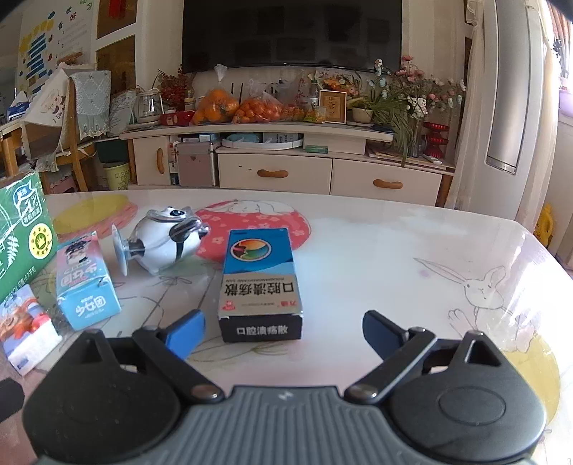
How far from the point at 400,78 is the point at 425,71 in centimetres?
17.3

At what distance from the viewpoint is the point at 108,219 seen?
302mm

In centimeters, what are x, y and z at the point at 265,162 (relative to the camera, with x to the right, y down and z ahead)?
(-9.8, -39.4, 114.0)

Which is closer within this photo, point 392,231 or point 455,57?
point 392,231

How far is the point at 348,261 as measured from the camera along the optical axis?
0.233 m

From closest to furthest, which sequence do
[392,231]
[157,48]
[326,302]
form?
[326,302] < [392,231] < [157,48]

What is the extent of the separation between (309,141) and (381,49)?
0.638 m

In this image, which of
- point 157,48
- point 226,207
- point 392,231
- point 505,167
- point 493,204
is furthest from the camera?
point 157,48

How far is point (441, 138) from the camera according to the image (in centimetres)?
109.4

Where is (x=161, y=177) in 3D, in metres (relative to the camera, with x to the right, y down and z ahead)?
(-0.651, -0.382, 1.240)

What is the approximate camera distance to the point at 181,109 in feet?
3.914

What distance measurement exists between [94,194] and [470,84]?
138.0 cm

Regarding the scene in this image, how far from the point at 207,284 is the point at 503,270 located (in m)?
0.292

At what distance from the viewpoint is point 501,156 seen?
82.5cm

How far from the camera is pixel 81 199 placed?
0.365 metres

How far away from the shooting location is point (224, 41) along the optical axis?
1020 mm

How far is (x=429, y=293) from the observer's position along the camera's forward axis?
19.1cm

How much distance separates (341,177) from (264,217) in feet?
2.982

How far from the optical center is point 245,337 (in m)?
0.154

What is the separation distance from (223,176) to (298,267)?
3.560 feet

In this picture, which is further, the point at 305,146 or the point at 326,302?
the point at 305,146

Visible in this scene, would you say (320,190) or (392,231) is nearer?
(392,231)

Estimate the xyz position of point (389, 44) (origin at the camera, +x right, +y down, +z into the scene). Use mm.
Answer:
(500, -1013, 940)
